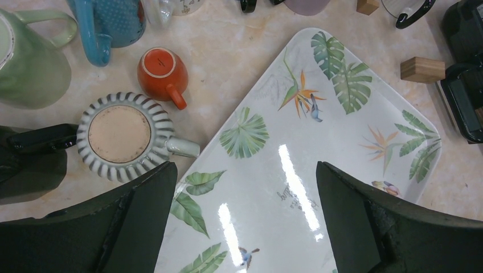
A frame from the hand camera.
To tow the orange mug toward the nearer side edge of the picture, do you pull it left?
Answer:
yes
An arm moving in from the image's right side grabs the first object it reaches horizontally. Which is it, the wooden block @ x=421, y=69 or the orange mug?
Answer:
the wooden block
